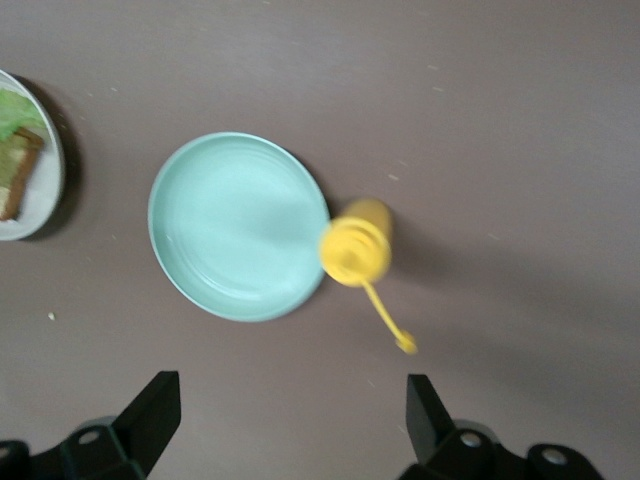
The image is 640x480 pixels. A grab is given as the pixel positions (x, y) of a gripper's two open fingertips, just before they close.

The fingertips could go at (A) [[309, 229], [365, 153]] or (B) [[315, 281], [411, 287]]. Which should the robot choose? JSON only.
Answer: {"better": "B", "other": "slips"}

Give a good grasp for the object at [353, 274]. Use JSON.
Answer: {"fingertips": [[340, 287], [403, 225]]}

